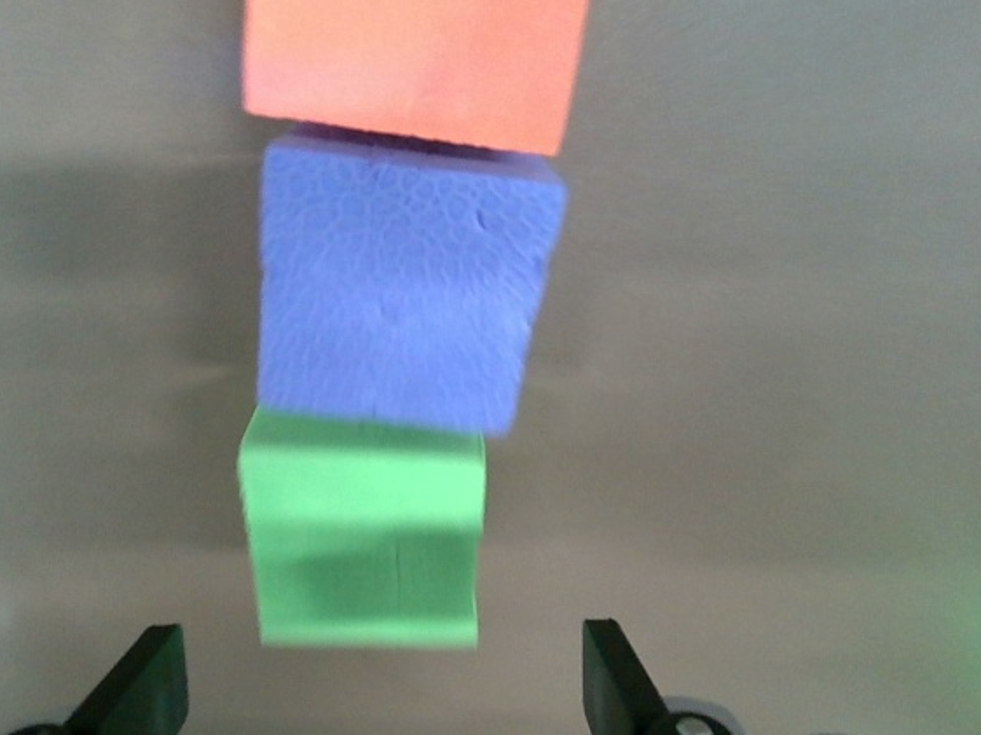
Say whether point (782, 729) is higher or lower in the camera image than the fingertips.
Lower.
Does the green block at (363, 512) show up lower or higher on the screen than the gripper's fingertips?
Higher.
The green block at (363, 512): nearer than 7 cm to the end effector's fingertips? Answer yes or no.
Yes.
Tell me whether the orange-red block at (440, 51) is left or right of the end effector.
right
